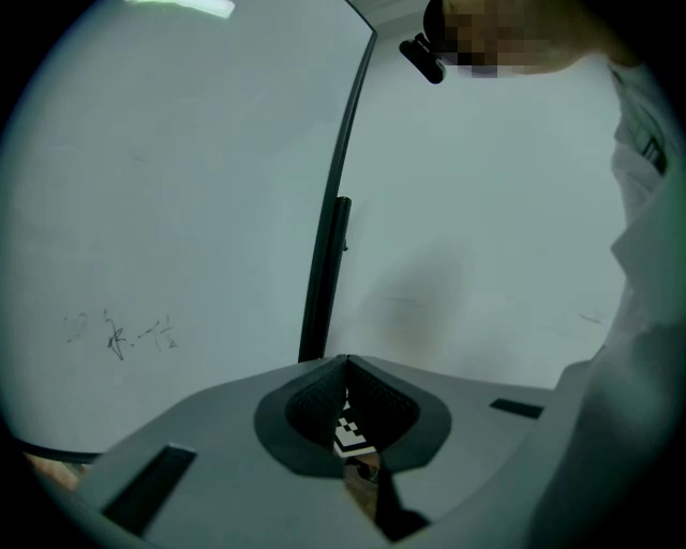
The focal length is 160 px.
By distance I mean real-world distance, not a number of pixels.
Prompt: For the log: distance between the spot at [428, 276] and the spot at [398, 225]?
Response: Just about 22.9 centimeters.

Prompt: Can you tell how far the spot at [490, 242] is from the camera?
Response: Roughly 40.0 centimeters.

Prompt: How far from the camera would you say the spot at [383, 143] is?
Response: 65.6 centimeters from the camera.

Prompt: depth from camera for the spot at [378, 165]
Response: It's about 67.0 centimeters away.

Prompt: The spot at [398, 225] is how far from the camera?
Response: Depth: 60.8 centimeters.

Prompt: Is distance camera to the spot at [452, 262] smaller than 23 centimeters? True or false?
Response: false

